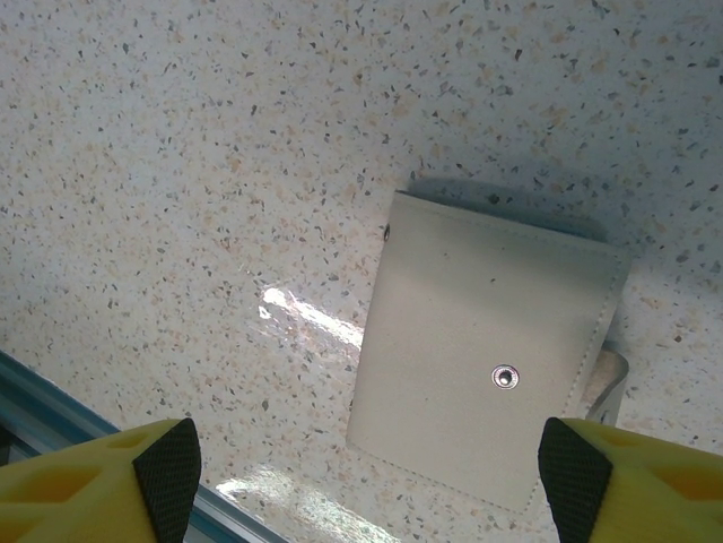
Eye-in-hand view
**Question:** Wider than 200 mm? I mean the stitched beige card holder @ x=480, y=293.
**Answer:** No.

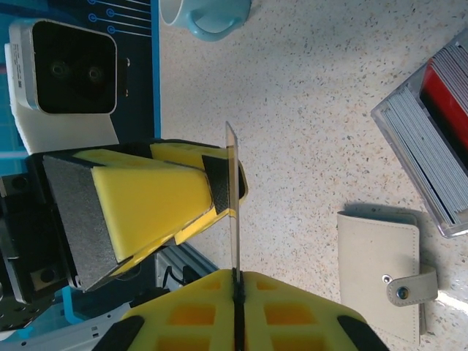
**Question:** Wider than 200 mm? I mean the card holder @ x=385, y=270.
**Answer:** No.

